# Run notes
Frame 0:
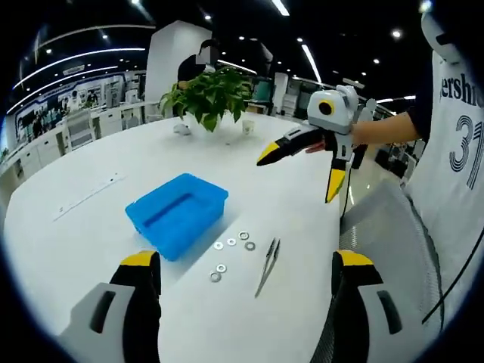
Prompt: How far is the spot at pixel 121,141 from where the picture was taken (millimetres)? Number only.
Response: 618

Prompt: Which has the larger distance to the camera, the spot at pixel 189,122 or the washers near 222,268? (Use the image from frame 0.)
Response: spot at pixel 189,122

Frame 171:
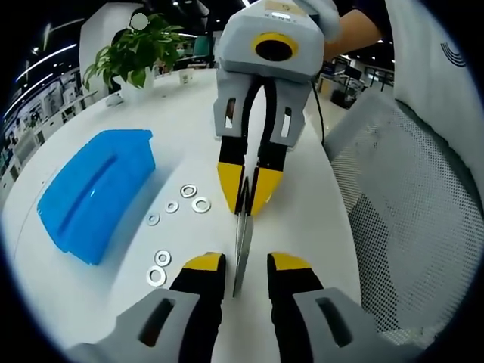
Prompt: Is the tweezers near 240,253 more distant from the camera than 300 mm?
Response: No

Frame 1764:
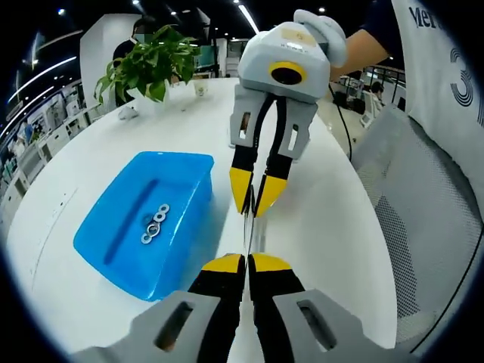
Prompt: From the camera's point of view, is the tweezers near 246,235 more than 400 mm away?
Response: No

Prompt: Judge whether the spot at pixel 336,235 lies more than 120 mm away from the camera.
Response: Yes

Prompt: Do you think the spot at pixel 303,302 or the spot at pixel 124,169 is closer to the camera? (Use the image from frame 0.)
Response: spot at pixel 303,302

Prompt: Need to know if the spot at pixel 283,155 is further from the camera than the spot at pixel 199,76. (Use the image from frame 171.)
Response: No

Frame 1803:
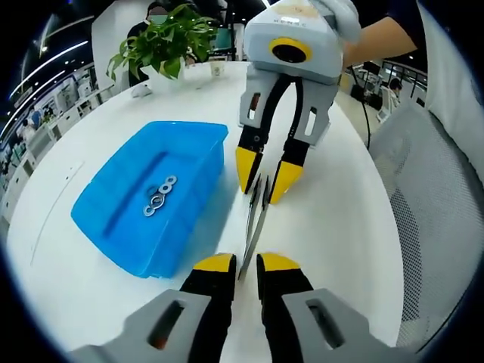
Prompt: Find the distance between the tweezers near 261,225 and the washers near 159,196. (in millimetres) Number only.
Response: 115

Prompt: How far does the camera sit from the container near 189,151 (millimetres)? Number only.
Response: 205

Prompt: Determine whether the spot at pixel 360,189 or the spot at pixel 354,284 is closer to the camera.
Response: spot at pixel 354,284

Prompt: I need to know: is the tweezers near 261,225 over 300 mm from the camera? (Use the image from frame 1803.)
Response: No

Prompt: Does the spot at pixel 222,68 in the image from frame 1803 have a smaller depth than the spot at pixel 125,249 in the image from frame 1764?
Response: No

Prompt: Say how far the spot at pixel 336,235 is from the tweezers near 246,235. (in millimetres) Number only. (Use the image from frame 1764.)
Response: 111

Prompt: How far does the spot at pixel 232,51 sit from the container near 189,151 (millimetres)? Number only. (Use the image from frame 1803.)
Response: 1767

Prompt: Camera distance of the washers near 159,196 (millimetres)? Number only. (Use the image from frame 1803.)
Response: 160

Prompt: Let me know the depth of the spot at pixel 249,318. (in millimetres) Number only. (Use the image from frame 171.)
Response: 87

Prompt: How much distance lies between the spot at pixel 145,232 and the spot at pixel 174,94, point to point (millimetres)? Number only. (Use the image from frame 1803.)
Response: 488

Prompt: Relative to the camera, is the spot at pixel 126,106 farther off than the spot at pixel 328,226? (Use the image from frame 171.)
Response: Yes

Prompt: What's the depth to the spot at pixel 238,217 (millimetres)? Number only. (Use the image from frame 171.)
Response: 153

